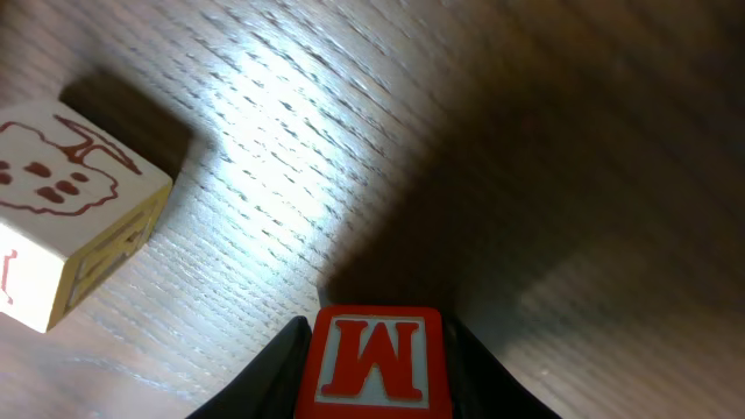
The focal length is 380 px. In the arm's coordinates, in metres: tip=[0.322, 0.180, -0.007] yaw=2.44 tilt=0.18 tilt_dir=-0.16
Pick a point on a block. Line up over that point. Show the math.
Block: pixel (376, 368)
Going straight down, the gripper lands at: (372, 323)
Gap right in the picture: about 0.004 m
Gap up in the picture: about 0.011 m (measured in the arm's xy plane; from this camera angle, the point appears below the landing spot)
Picture right, in the arm's axes = (cos(yaw), sin(yaw)) = (cos(2.44), sin(2.44)) = (-0.764, 0.645)
Picture up, in the arm's axes = (-sin(yaw), cos(yaw)) = (-0.645, -0.764)
Move = gap right * picture right + gap up * picture up = 0.004 * (-0.764, 0.645) + 0.011 * (-0.645, -0.764) = (-0.010, -0.006) m
Goal = tip + move = (0.322, 0.180) + (-0.010, -0.006) = (0.312, 0.174) m
Distance to move = sqrt((-0.010)^2 + (-0.006)^2) = 0.012 m
Lined up already (within 0.02 m)? 0.012 < 0.02, so yes
